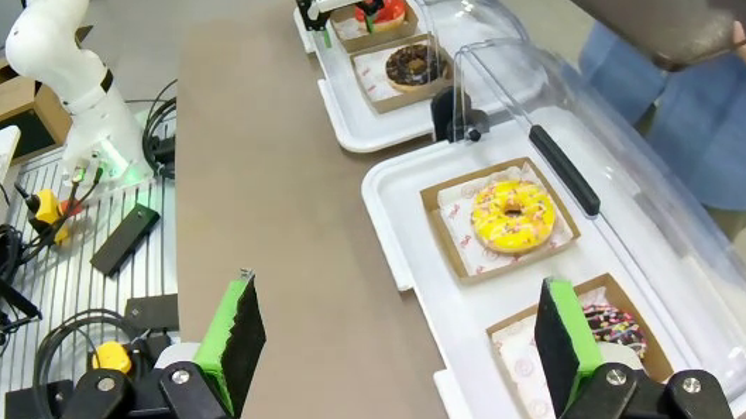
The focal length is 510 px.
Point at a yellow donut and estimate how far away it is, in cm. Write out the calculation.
Pixel: (512, 220)
Opposite edges: (471, 217), (554, 217)
Span in the image = 554 - 471 = 83 px
True span ≈ 9.3 cm
Distance from the camera = focal length × true span / span in the image = 510 × 9.3 / 83 = 57.1 cm
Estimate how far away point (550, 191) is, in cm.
56.3
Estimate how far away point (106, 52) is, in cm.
289.1
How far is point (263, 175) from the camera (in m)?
0.70
